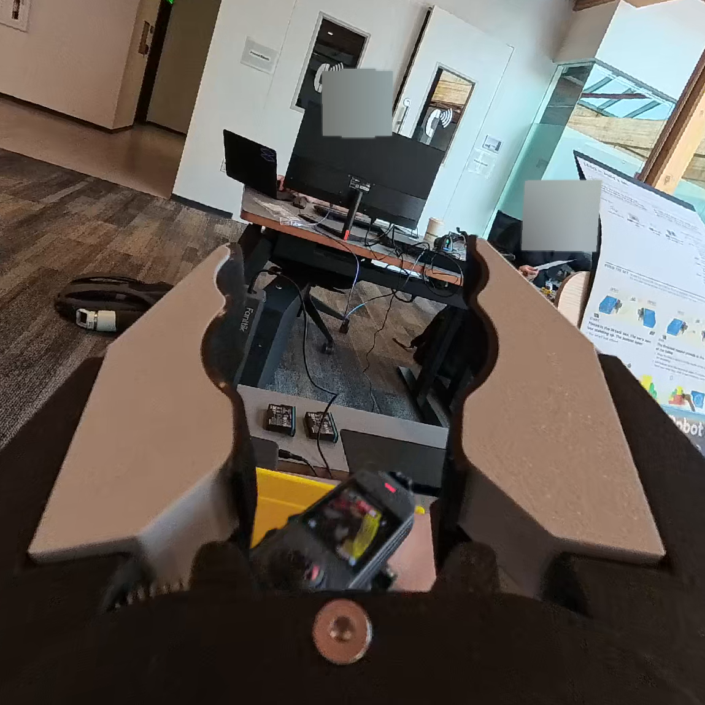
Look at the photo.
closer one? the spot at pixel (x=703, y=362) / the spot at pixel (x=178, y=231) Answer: the spot at pixel (x=703, y=362)
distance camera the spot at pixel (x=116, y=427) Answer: 8.0 cm
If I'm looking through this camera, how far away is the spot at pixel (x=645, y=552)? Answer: 6.4 cm
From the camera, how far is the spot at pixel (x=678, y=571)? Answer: 6.3 cm
